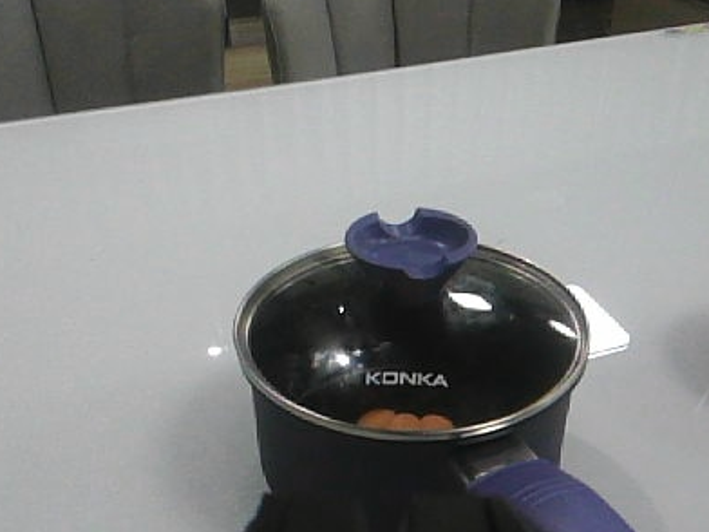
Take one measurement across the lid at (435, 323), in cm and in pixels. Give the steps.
Real size ~ 16.9 cm
Edge pixels: (236, 323), (585, 323)
Size in the image = 585 - 236 = 349 px
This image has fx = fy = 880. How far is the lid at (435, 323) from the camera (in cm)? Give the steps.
Distance from the camera = focal length * real size / size in the image = 880 * 16.9 / 349 = 42.6 cm
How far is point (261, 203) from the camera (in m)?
0.717
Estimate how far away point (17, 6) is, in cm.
117.2
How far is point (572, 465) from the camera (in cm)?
47.5
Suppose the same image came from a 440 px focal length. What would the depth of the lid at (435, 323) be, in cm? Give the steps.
Distance from the camera = focal length * real size / size in the image = 440 * 16.9 / 349 = 21.3 cm
